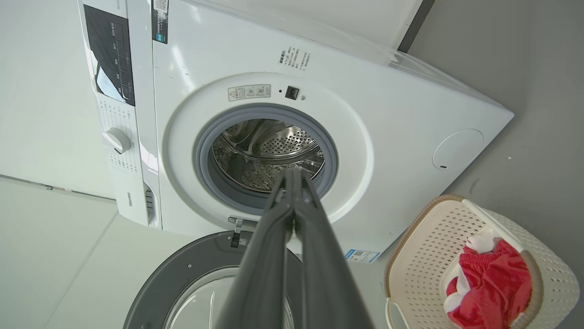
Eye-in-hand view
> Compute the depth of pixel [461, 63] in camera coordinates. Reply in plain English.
Pixel [461, 63] is at a depth of 0.639 m.
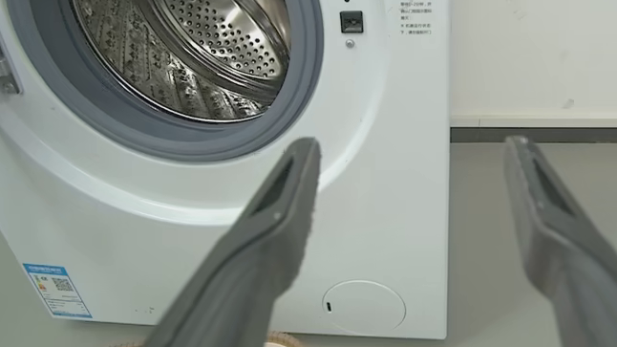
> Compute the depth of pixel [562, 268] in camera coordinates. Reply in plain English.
Pixel [562, 268] is at a depth of 0.076 m.
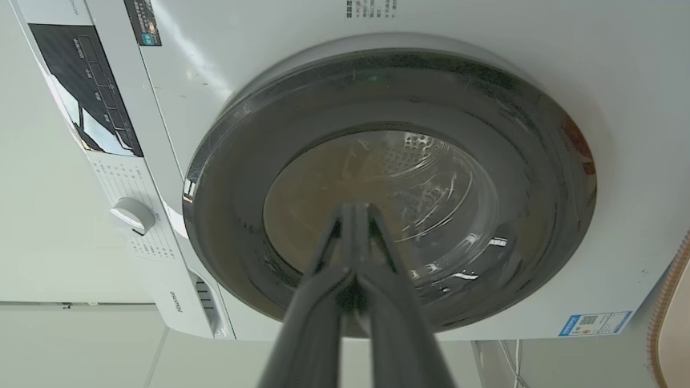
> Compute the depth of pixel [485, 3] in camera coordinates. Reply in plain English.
Pixel [485, 3] is at a depth of 0.361 m.
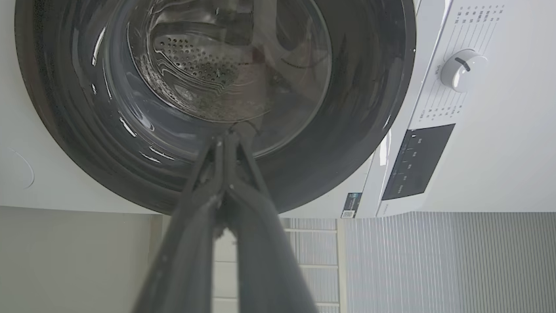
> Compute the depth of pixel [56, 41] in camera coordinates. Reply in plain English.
Pixel [56, 41] is at a depth of 0.356 m.
